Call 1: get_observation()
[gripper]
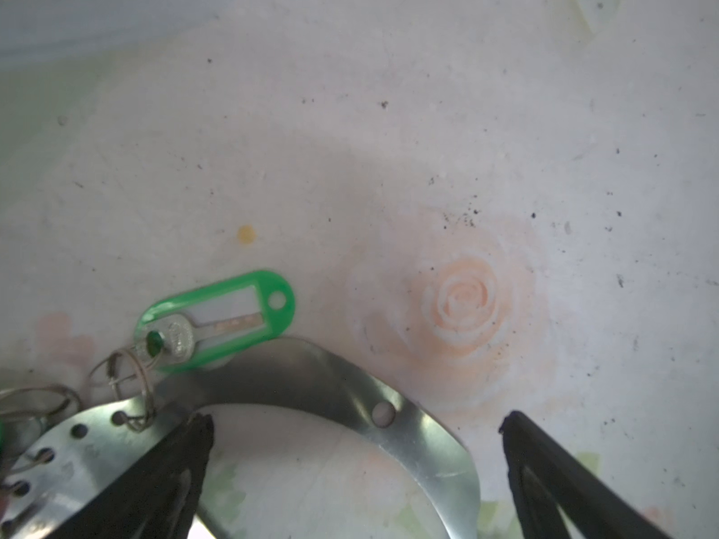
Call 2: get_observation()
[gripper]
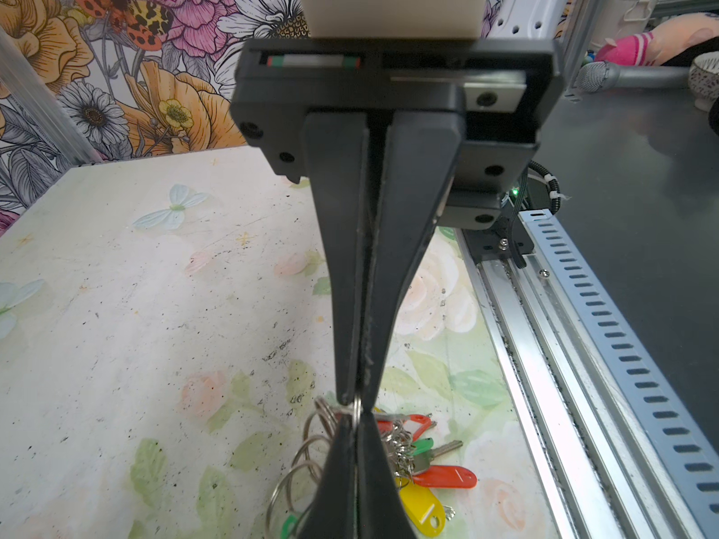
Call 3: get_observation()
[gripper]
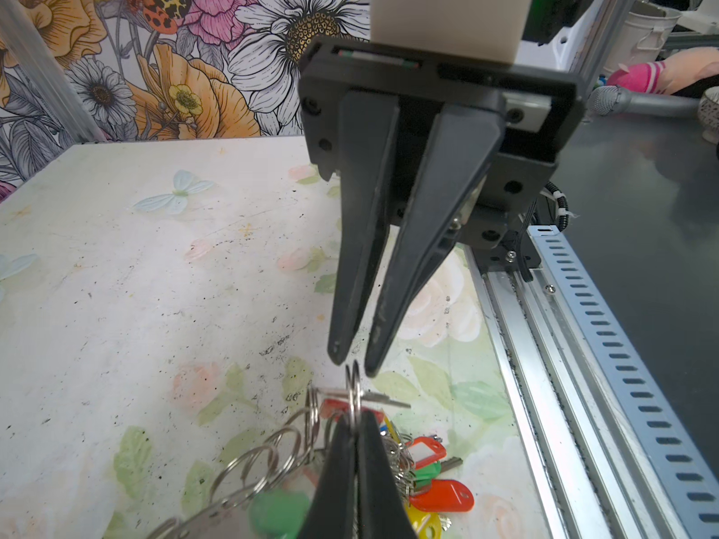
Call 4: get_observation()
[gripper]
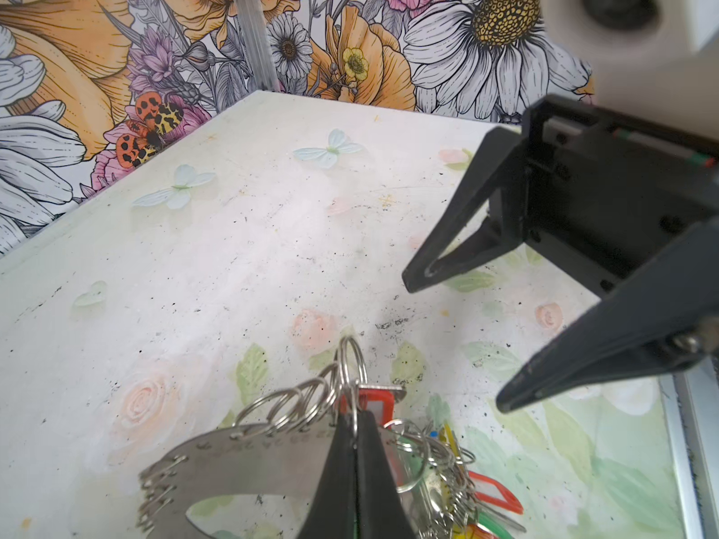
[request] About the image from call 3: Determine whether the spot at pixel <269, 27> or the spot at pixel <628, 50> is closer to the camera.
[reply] spot at pixel <269, 27>
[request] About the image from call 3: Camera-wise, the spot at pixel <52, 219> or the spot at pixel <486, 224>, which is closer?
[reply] spot at pixel <486, 224>
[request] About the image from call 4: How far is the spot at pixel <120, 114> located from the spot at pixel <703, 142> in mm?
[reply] 677
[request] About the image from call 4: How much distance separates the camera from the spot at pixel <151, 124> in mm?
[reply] 541
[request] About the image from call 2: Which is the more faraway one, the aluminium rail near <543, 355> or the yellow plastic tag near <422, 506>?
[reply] aluminium rail
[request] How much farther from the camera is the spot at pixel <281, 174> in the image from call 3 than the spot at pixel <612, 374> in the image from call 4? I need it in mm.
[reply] 385
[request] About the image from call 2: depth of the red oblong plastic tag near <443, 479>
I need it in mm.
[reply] 229
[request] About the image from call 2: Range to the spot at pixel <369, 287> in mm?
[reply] 86
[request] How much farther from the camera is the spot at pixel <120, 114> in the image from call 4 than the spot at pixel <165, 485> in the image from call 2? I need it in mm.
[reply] 242
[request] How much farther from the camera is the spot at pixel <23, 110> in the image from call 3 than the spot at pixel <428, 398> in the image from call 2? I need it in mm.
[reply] 271
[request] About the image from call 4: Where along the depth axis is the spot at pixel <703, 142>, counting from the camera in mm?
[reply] 98
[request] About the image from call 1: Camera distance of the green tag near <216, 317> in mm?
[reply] 100
